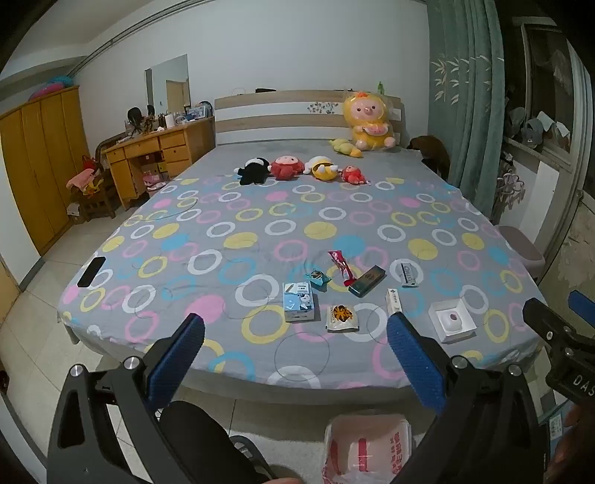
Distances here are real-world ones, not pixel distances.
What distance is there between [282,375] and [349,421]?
0.308 m

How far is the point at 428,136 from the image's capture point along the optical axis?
154.7cm

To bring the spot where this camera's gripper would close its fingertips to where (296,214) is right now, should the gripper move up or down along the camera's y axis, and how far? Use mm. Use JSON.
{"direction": "up", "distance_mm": 171}

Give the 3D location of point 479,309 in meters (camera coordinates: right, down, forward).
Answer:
(0.492, 0.158, 0.450)

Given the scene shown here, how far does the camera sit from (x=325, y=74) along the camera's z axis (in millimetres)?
1608

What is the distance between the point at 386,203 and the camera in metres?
0.927

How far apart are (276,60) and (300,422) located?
252.1 cm

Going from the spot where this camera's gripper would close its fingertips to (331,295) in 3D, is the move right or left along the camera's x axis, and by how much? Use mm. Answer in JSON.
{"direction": "right", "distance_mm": 87}

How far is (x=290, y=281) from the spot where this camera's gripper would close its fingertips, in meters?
0.453

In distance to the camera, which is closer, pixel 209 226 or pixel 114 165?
pixel 209 226

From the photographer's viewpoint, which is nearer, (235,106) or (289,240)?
(289,240)

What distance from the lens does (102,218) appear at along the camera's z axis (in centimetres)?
198.7

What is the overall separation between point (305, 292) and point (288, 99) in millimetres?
1905

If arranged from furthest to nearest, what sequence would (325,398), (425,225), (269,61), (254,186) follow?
(269,61) → (254,186) → (425,225) → (325,398)

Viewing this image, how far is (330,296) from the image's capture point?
539 mm

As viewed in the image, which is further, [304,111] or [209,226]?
[304,111]

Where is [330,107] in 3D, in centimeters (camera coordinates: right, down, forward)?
(31.2, -127.7, 172.9)

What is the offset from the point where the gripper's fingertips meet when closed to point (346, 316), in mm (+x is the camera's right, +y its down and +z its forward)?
(109, 107, 340)

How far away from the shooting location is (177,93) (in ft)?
11.224

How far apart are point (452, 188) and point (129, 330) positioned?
156.8 cm

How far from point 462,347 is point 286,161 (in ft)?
3.696

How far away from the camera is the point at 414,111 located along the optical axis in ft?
5.450

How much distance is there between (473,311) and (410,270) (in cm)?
22.1

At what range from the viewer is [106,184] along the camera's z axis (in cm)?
183.6

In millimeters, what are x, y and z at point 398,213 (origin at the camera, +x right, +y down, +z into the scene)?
(421, -154, 859)

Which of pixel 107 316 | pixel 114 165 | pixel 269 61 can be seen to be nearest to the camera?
pixel 107 316

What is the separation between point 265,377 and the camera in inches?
15.23
